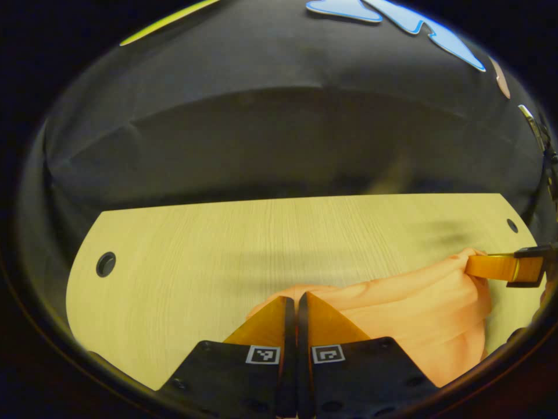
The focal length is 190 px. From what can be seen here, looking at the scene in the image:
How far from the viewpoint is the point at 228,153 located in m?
0.251

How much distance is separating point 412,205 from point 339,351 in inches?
14.41

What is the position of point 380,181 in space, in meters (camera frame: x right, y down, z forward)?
(0.174, -0.057, 0.284)

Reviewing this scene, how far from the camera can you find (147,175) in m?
0.265

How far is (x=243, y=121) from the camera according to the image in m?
0.221

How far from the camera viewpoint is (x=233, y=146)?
24.4 centimetres

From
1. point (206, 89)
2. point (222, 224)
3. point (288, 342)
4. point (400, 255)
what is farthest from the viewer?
point (222, 224)

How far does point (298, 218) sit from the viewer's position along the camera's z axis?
0.311 metres

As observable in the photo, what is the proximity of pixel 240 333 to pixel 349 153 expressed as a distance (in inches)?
10.69

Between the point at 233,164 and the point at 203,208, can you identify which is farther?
the point at 203,208

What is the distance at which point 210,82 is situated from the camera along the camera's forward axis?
0.594 ft

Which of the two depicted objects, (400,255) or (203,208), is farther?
(203,208)

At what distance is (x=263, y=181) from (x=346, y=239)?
0.165 meters

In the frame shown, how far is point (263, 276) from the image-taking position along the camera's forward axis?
237 millimetres

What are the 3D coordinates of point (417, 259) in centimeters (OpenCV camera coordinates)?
(21.8, 9.1, 22.5)

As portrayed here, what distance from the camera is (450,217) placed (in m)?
0.278

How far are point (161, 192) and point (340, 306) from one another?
0.341 m

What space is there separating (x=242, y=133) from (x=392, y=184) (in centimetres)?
26.8

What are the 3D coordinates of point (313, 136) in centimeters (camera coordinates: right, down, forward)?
(4.5, -11.3, 23.3)

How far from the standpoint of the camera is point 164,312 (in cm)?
18.7

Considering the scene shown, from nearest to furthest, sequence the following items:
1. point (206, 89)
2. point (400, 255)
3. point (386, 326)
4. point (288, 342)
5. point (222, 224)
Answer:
point (288, 342) < point (386, 326) < point (206, 89) < point (400, 255) < point (222, 224)

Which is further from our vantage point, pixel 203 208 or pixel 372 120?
pixel 203 208
